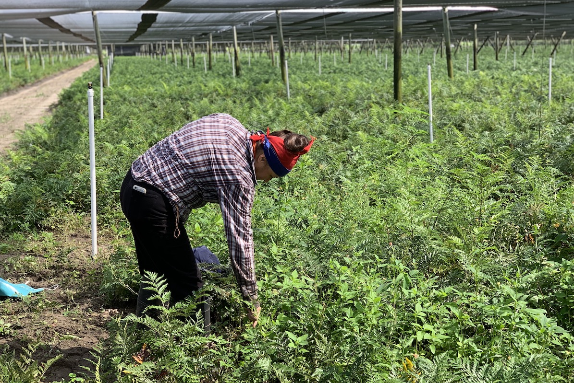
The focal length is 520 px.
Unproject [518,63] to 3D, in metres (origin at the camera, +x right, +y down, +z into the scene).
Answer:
(11.75, -6.50, 26.52)

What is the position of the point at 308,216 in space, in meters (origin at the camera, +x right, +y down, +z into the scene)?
(0.20, 0.24, 4.83)

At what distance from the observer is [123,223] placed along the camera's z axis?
5.97 meters

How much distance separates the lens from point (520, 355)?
295cm

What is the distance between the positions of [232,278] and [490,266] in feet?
6.25

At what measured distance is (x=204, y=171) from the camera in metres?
3.16

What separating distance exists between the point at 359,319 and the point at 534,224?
7.94 ft

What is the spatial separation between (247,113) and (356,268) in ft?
26.1

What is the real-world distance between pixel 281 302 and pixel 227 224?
2.59ft

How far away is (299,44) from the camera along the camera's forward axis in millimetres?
56594

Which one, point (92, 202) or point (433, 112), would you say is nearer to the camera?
point (92, 202)

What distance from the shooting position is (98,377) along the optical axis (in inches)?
113

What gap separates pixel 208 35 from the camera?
34250 mm

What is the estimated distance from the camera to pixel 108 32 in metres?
26.3

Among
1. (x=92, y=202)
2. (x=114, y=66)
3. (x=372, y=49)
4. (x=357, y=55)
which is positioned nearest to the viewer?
(x=92, y=202)

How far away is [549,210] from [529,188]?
1253 millimetres

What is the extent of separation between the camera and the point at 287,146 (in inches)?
121

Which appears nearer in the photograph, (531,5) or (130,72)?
(531,5)

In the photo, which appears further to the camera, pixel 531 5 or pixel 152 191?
pixel 531 5

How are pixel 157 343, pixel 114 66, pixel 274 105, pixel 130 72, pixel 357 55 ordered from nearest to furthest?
pixel 157 343 → pixel 274 105 → pixel 130 72 → pixel 114 66 → pixel 357 55

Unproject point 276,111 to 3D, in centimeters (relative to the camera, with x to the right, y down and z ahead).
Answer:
(-22, -178, 1158)

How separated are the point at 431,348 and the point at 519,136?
5.92 m

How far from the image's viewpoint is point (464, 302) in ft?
11.3
